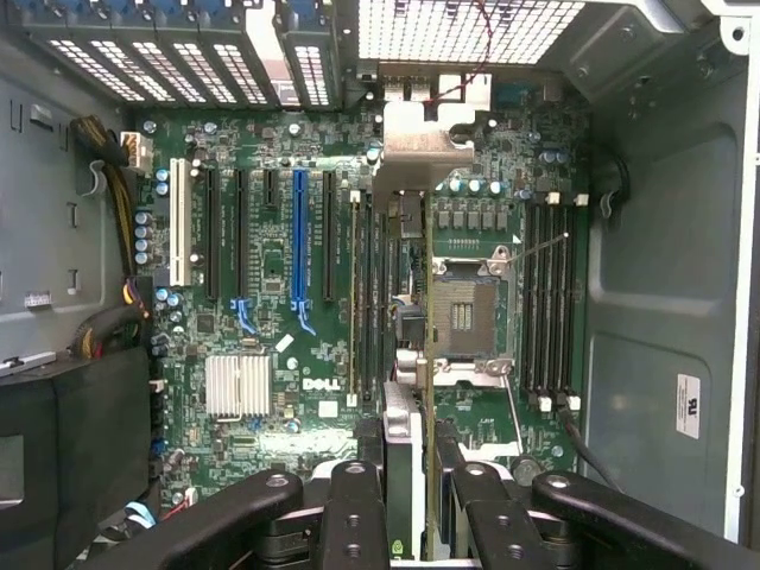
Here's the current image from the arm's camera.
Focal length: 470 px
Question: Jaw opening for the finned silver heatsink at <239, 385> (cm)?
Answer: 4.5 cm

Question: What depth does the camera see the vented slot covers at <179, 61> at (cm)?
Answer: 24.9 cm

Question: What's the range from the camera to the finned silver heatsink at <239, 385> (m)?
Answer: 0.326 m

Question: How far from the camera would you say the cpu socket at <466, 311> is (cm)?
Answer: 33.5 cm

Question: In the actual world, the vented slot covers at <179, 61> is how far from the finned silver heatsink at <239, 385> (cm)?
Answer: 20.5 cm

